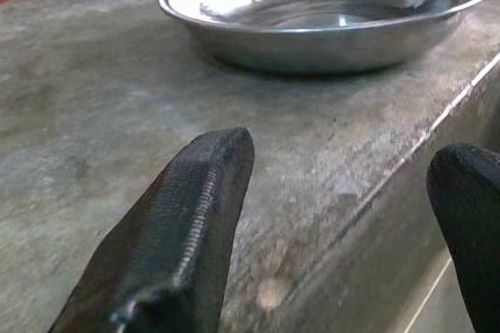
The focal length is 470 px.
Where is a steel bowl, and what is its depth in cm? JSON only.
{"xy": [350, 8], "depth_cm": 28.5}
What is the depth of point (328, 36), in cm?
18.6
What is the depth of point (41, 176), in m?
0.153
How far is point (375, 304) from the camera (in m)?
0.164
